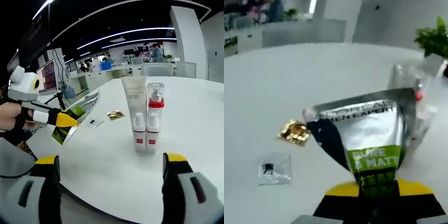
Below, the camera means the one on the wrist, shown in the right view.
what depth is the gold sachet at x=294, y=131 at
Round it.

33cm

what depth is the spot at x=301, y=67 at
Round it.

62cm

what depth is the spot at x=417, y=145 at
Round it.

25cm

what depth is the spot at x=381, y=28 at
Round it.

265cm

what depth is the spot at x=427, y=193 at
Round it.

7cm

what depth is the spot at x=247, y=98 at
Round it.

42cm

